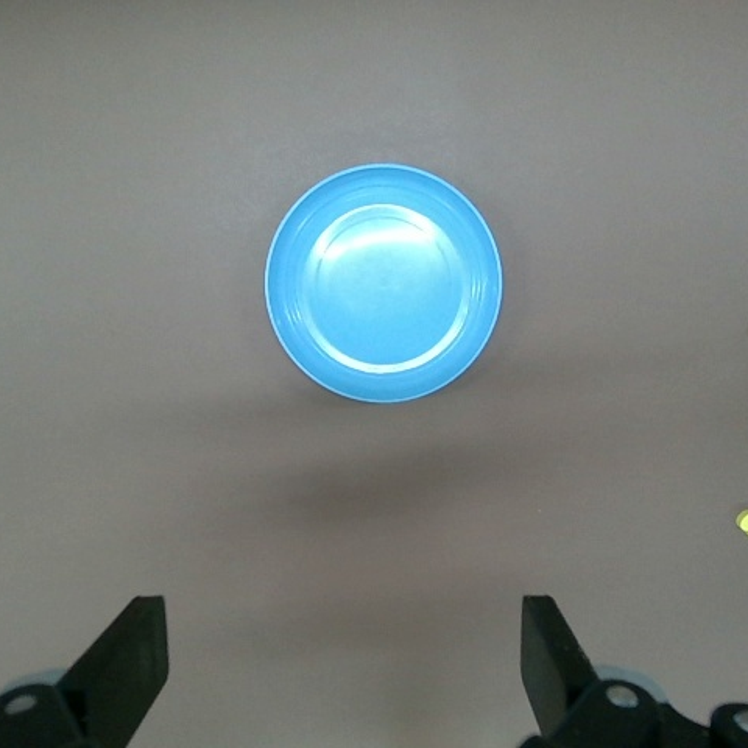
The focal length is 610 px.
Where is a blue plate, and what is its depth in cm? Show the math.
Position in the image: (384, 279)
Edge pixels: (383, 164), (383, 401)
Apparent size = 401 - 164 = 237 px
Physical size: about 19.6 cm
Depth = focal length * physical size / apparent size = 610 * 19.6 / 237 = 50.4 cm
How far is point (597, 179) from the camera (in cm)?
51.5
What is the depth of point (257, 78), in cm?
49.3
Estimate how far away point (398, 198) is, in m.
0.505
